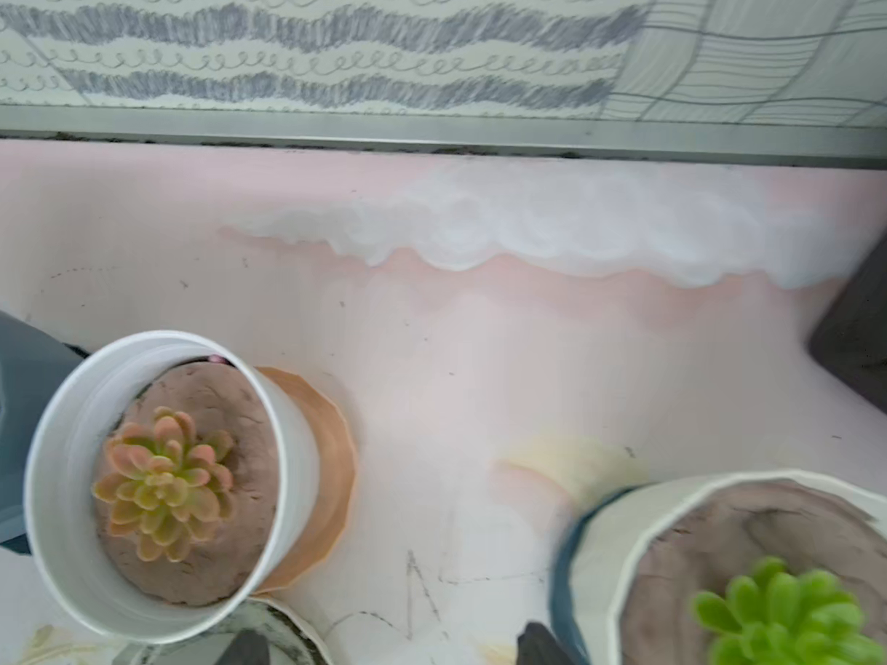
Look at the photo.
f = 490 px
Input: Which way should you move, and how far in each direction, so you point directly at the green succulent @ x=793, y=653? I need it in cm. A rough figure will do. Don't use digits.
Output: Fourteen centimetres to the right, seven centimetres down.
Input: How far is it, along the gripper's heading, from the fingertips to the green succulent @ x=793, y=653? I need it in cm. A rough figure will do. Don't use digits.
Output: Five centimetres.
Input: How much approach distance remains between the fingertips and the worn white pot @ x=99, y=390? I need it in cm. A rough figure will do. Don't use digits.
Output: Fifteen centimetres.
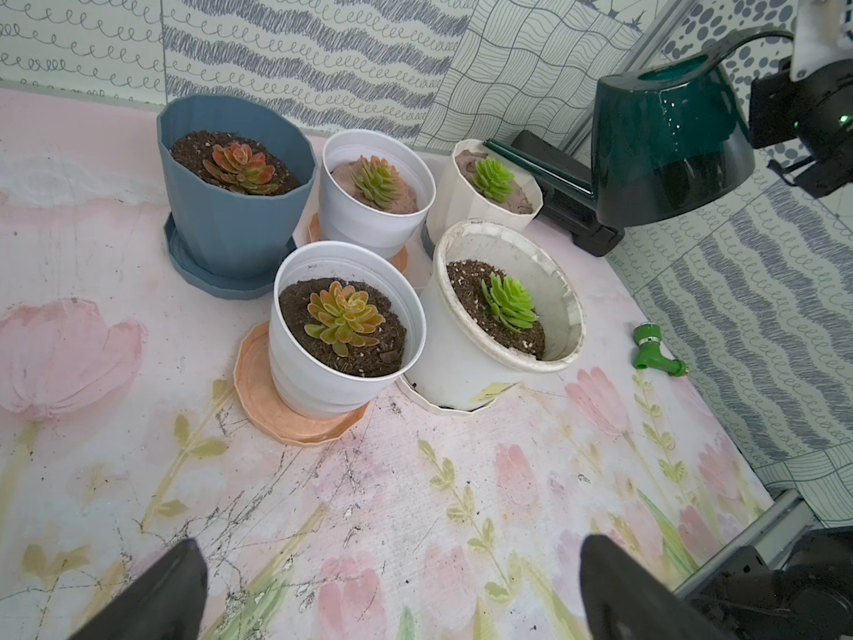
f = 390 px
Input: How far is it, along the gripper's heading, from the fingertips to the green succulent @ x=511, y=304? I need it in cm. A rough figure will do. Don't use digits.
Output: Thirty centimetres.
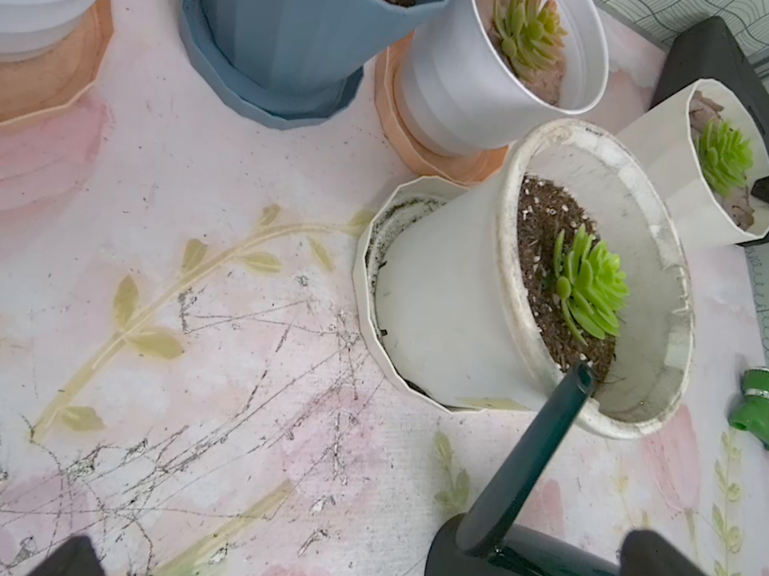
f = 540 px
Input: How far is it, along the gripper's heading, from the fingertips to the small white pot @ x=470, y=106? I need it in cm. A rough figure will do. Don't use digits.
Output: Thirty centimetres.
